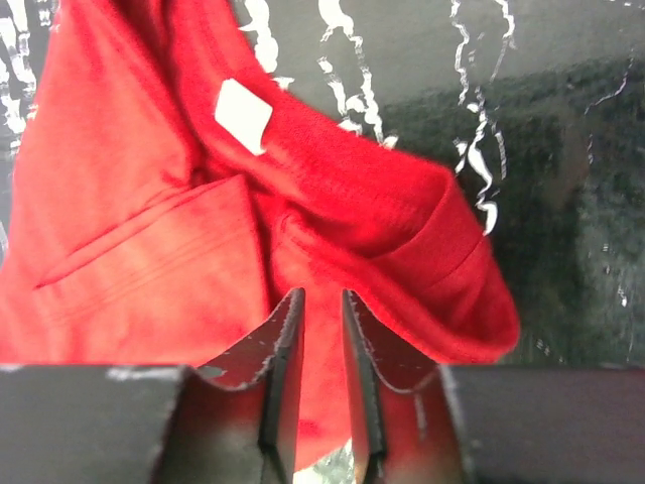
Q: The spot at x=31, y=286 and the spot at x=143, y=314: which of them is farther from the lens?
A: The spot at x=31, y=286 sits farther back.
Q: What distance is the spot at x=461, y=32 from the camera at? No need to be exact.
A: Approximately 0.13 metres.
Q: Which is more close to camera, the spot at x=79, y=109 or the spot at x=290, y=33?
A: The spot at x=290, y=33 sits closer.
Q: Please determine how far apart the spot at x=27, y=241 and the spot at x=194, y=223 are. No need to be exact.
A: Somewhere around 0.14 metres.
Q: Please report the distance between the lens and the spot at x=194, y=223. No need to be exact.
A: 0.19 metres.
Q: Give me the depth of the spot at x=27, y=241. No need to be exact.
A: The depth is 0.25 metres.
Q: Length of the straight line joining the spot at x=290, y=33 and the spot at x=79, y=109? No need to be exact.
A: ~0.12 metres
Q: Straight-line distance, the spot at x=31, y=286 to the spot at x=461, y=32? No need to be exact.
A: I get 0.30 metres.
